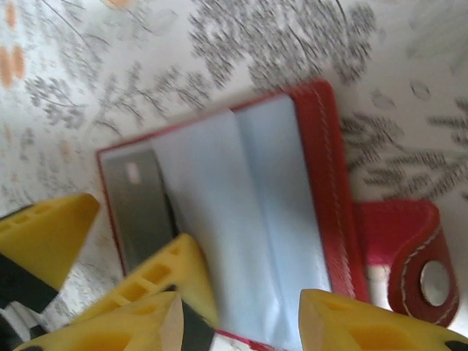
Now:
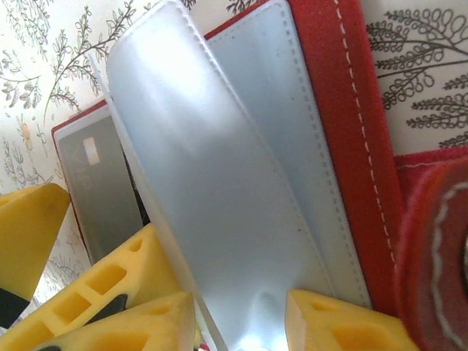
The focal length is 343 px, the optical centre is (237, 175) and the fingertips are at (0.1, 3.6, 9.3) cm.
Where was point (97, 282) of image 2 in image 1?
[150, 275]
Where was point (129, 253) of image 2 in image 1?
[172, 255]
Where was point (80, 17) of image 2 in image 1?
[131, 68]
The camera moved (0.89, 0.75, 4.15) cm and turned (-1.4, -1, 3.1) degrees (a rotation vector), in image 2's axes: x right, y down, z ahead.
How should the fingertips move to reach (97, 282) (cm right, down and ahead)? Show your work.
Same point in image 1: (150, 275)
Lens distortion: small
With the camera's turn undone = (150, 275) rotated by (1.4, 1, -3.1) degrees = (162, 270)
Shift in x = 162 - 97 = 65 px
Pixels from centre = 162 - 237 = -75 px
Depth = (focal length * move right - pixels from centre * move ahead) / shift = (343 * 0.89 - (-75) * 4.15) / 65 = (305.27 - (-311.25)) / 65 = 616.52 / 65 = 9.5 cm
Right of the camera = (x - centre x) * depth / focal length = (97 - 237) * 9.5 / 343 = -3.9 cm
Down from the camera = (y - centre y) * depth / focal length = (282 - 175) * 9.5 / 343 = 3.0 cm
From the fingertips = (right, down, depth) - fingertips = (-3.9, 3.0, 9.5) - (0.1, 3.6, 9.3) = (-4.0, -0.6, 0.2) cm
Between the fingers? maybe
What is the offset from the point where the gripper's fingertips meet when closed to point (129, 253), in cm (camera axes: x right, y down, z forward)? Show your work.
Same point in image 1: (172, 255)
Lens distortion: small
With the camera's turn undone = (172, 255) rotated by (1.4, 1, -3.1) degrees = (183, 249)
Shift in x = 183 - 129 = 54 px
Pixels from centre = 183 - 237 = -54 px
Depth = (focal length * move right - pixels from centre * move ahead) / shift = (343 * 0.89 - (-54) * 4.15) / 54 = (305.27 - (-224.1)) / 54 = 529.37 / 54 = 9.8 cm
Right of the camera = (x - centre x) * depth / focal length = (129 - 237) * 9.8 / 343 = -3.1 cm
Down from the camera = (y - centre y) * depth / focal length = (253 - 175) * 9.8 / 343 = 2.2 cm
From the fingertips = (right, down, depth) - fingertips = (-3.1, 2.2, 9.8) - (0.1, 3.6, 9.3) = (-3.2, -1.4, 0.5) cm
Between the fingers? maybe
